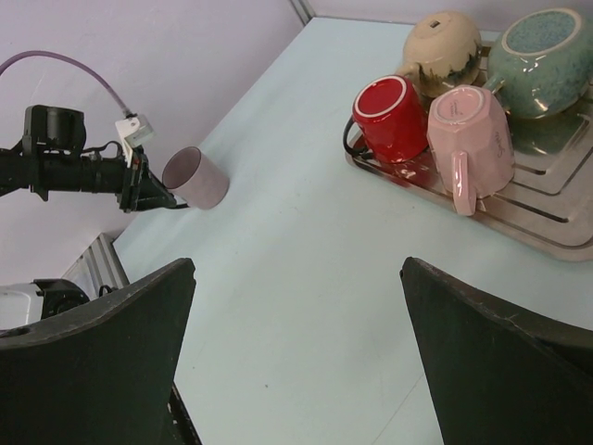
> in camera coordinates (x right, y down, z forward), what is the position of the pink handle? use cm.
(16.9, -3.2, 37.1)
